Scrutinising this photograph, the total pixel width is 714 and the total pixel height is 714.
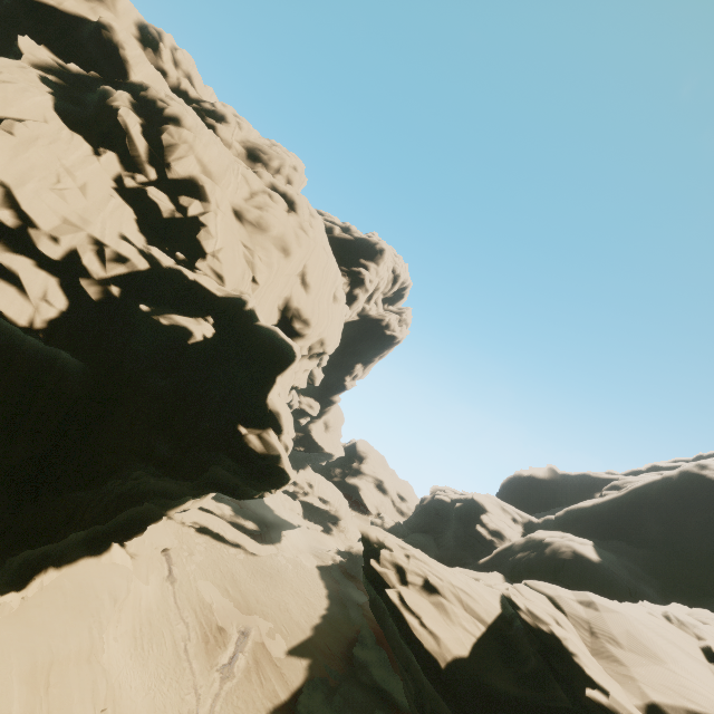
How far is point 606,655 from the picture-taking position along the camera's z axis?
1385 cm

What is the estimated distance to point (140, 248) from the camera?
592 inches

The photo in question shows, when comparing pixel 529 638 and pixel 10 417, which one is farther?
pixel 529 638

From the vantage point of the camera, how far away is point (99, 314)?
42.7ft

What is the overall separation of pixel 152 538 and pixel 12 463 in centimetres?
2720

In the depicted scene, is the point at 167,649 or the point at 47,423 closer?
the point at 47,423

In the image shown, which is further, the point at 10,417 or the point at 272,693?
the point at 272,693

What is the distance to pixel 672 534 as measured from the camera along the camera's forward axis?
130 feet

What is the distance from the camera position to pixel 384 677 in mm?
31906

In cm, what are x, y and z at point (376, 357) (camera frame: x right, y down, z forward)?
(357, 10, 6525)

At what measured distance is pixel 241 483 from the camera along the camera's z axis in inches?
635

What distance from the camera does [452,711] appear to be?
14891 millimetres

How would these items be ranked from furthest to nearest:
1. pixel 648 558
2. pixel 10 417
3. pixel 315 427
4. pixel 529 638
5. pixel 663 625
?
1. pixel 315 427
2. pixel 648 558
3. pixel 663 625
4. pixel 529 638
5. pixel 10 417

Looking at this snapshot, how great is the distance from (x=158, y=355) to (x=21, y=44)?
24038mm

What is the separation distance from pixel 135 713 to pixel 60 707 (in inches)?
257

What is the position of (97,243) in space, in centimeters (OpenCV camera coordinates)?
(-987, -431, 1359)

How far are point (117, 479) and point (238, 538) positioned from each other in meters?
32.1

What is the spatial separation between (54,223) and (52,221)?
89 mm

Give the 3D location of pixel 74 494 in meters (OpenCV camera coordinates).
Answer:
(-11.06, 5.39, 13.96)

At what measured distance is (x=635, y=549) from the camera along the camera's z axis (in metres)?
39.9

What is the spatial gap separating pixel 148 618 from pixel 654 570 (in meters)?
48.0

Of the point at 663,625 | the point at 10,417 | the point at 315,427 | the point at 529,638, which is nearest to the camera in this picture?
the point at 10,417

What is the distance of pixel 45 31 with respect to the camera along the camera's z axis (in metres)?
24.8
